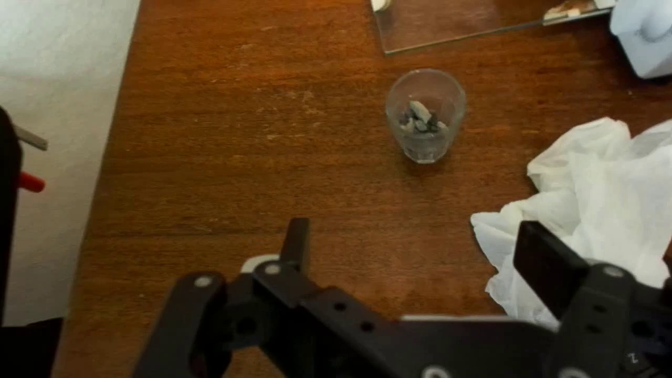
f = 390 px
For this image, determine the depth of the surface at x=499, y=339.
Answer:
9 centimeters.
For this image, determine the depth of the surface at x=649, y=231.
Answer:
22 centimeters.
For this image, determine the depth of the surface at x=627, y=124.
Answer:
28 centimeters.
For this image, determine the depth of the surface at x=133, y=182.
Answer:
35 centimeters.
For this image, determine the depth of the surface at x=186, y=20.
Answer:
41 centimeters.
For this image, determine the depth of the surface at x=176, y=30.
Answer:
41 centimeters.
